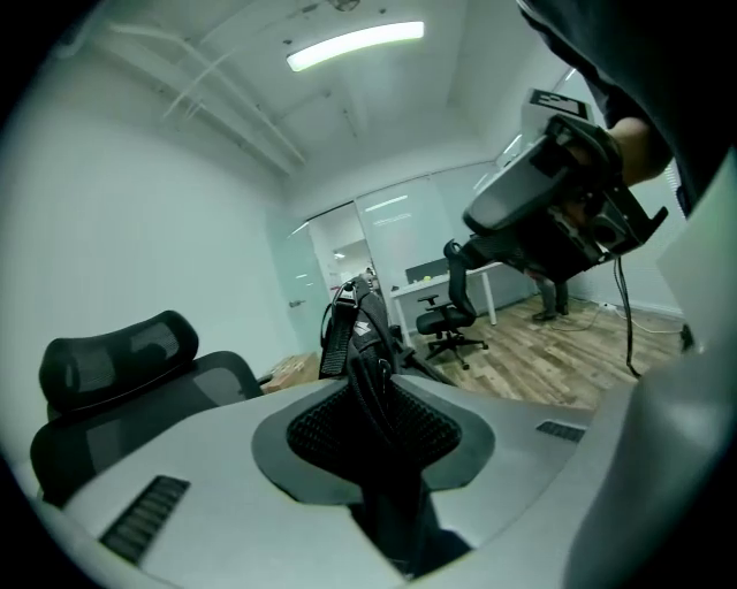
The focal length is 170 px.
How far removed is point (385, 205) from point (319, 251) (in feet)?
4.850

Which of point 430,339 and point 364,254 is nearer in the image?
point 430,339

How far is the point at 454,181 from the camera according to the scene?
252.5cm

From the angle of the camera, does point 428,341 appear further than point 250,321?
Yes

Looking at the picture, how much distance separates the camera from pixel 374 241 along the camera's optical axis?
2.825 meters

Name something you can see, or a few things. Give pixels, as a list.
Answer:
- bag (366, 333)

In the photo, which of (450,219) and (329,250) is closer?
(450,219)

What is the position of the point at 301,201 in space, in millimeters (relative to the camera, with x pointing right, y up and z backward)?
(-1245, 1666, -2929)

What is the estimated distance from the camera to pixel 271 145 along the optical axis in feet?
6.955

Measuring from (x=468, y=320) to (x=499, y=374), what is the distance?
0.577 meters

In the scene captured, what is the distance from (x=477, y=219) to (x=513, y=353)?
1.975 metres

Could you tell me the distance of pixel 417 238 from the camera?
2722 millimetres

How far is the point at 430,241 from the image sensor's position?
105.94 inches

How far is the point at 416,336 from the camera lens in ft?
8.603

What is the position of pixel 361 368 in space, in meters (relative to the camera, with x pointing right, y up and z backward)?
(-0.004, -0.049, -0.105)

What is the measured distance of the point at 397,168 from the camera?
265.0 cm

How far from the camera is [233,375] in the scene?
13.33 inches

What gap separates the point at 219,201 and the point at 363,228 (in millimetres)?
2084
